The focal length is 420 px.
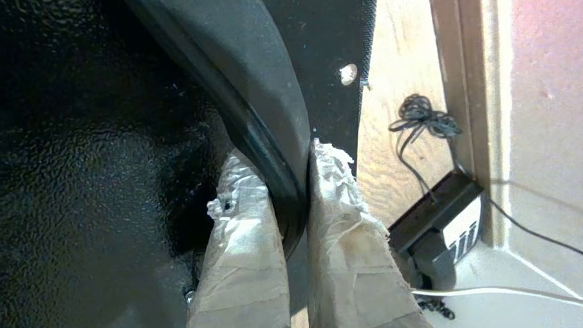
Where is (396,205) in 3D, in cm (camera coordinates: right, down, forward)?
(15.4, 6.3, 63.5)

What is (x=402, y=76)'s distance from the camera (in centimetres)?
49.3

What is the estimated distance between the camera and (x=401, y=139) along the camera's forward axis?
559mm

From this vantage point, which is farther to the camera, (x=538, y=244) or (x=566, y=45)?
(x=538, y=244)

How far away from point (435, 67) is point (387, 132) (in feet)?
0.311

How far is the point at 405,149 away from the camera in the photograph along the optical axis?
0.575 m

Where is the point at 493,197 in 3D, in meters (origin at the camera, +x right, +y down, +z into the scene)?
(0.306, 0.052, 0.657)

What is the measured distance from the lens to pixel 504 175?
59.2 centimetres

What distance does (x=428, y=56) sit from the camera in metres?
0.496

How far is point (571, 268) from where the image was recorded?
0.646 m

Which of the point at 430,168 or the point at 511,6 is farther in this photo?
the point at 430,168

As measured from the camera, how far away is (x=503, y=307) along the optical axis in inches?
29.31

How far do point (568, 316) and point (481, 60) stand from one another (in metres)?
0.497

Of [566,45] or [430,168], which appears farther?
[430,168]

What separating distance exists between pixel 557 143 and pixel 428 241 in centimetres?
21.6

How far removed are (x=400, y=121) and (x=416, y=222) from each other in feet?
0.585

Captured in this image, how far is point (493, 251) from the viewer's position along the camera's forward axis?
80.7cm

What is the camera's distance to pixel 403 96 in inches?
20.20

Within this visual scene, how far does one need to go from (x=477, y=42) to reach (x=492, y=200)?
0.304m

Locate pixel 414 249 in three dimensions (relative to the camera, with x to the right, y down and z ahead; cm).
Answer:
(17.8, 12.6, 62.2)

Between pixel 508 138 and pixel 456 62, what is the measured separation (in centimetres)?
12.0
